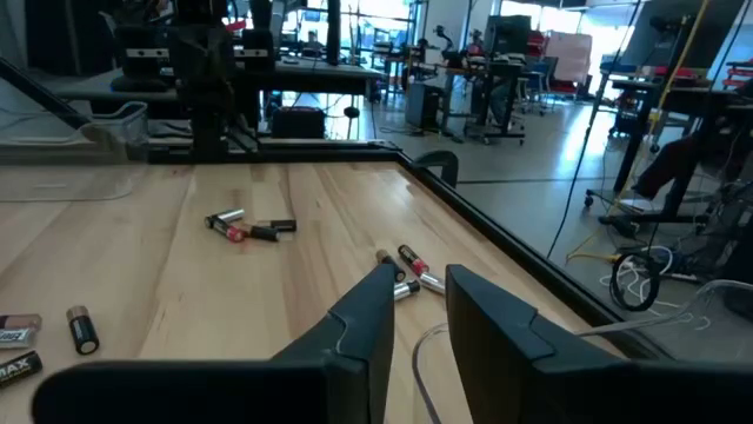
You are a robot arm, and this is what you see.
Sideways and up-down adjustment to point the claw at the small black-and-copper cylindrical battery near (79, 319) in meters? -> Left 0.241 m; down 0.123 m
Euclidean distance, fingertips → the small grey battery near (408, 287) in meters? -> 0.274 m
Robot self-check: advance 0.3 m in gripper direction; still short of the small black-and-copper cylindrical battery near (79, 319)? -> No
